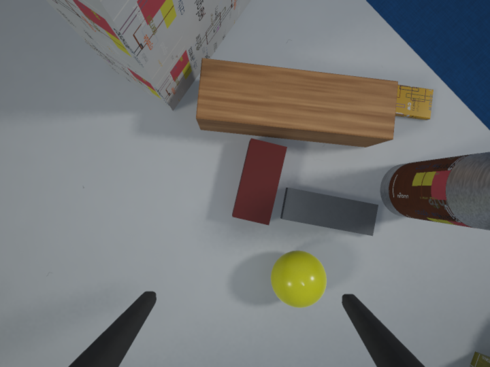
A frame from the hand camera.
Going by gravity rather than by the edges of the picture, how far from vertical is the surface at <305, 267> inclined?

53 degrees.

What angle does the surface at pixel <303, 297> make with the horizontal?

23 degrees.

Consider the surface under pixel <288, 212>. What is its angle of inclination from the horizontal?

0 degrees.

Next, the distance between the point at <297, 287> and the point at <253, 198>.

74 millimetres.

